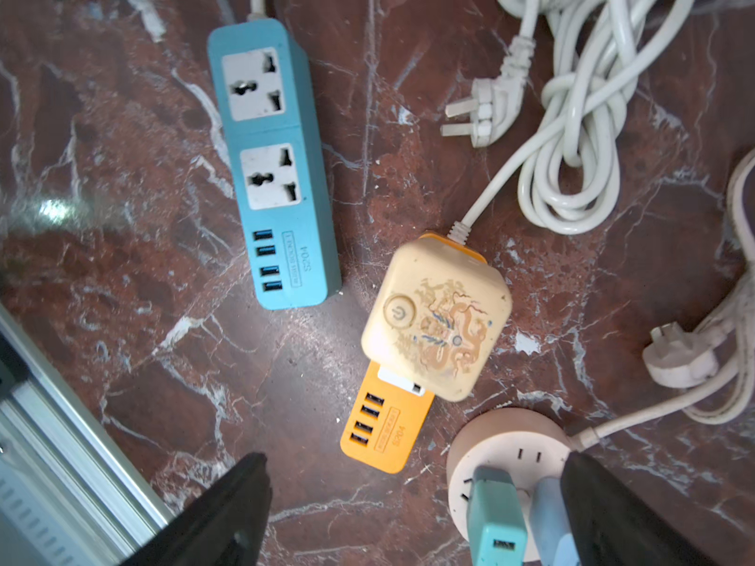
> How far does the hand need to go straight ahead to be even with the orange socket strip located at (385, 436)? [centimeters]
9.4 cm
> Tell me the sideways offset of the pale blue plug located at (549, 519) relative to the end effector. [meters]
0.082 m to the right
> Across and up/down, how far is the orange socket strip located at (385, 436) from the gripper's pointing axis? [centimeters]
2.3 cm to the left / 10.2 cm down
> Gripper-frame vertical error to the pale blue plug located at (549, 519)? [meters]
0.123 m down
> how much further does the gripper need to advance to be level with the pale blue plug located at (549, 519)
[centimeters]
5.5 cm
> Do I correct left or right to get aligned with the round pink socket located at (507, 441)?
right
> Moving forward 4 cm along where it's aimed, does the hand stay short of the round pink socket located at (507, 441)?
yes
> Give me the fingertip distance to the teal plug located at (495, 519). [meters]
0.124 m
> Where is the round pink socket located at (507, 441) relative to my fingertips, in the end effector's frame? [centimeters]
6.2 cm to the right / 10.1 cm down / 9.0 cm forward
